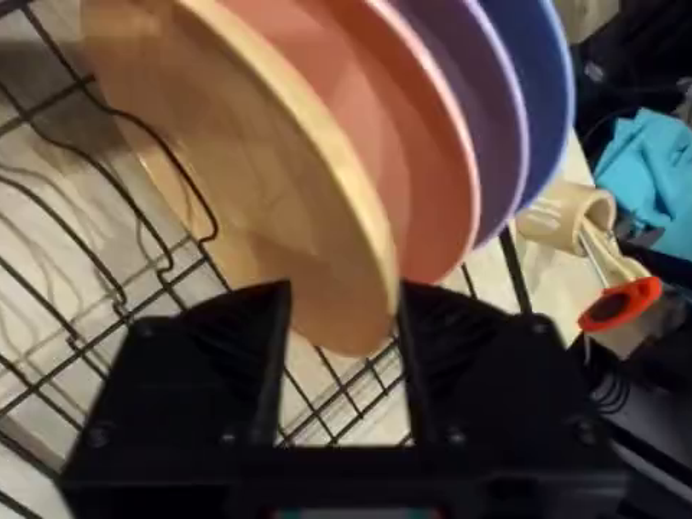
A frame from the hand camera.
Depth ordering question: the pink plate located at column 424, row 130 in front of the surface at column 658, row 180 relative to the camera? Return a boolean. True
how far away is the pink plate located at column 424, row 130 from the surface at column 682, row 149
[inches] 72.1 inches.
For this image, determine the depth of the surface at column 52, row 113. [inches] 9.8 inches.
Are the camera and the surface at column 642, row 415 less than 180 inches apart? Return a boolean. True
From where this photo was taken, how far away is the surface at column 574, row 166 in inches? 19.4 inches.
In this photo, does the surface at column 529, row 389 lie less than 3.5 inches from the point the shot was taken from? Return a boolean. False
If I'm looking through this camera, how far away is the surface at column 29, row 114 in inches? 9.5 inches.
